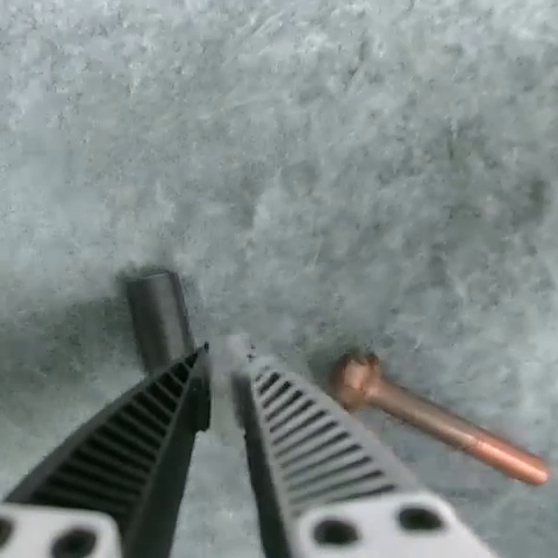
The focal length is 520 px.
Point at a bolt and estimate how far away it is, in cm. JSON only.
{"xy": [436, 419], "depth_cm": 17.0}
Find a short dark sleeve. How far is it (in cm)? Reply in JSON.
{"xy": [157, 315], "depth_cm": 16.9}
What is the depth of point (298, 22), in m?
0.188
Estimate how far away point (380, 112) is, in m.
0.184
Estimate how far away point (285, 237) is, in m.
0.182
